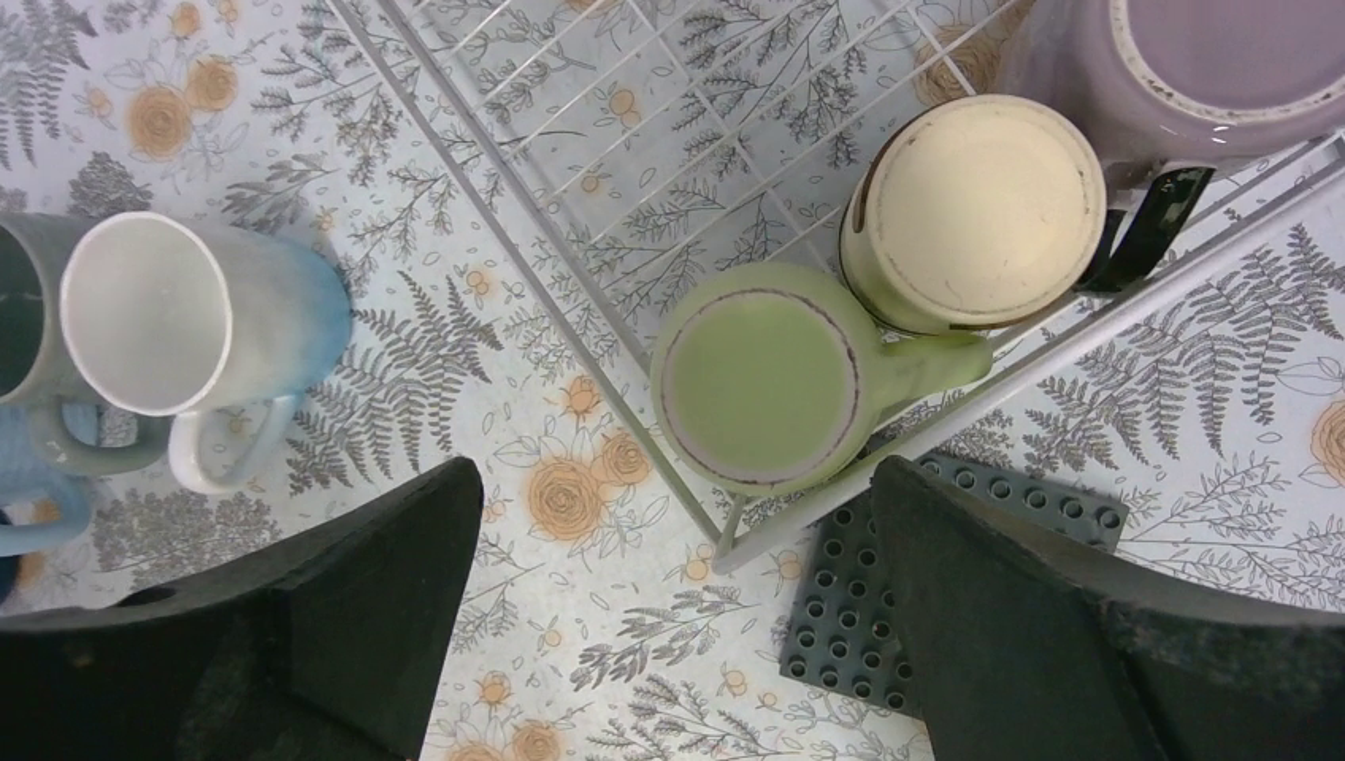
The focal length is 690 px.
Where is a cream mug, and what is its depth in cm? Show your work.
Location: (977, 205)
Opposite edges: (959, 101), (983, 326)
Size in the image = √((983 − 959)² + (326 − 101)²) = 226 px
Physical size ≈ 6.4 cm
Distance from the camera = focal length × physical size / size in the image = 690 × 6.4 / 226 = 19.5 cm
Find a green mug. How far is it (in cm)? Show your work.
Location: (777, 373)
Opposite edges: (744, 265), (862, 444)
Size in the image = √((862 − 744)² + (444 − 265)²) = 214 px
Physical size ≈ 6.1 cm
Distance from the camera = focal length × physical size / size in the image = 690 × 6.1 / 214 = 19.7 cm
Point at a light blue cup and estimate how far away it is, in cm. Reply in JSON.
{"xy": [30, 479], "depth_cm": 37.7}
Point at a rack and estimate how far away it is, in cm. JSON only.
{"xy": [660, 127], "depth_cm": 33.5}
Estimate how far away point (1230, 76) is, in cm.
17.7
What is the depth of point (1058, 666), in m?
0.076
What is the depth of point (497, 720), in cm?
37.9
